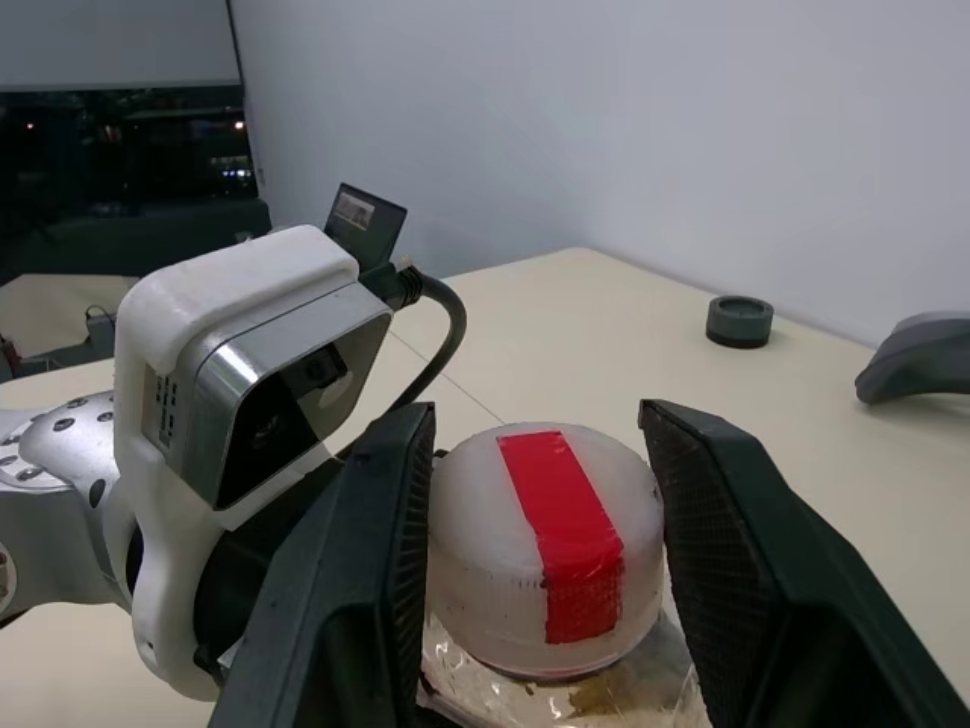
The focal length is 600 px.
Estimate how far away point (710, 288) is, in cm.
68.6
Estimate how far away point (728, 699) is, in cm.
6.9
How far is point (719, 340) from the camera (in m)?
0.57
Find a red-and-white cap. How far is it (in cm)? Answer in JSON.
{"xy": [546, 561], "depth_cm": 8.1}
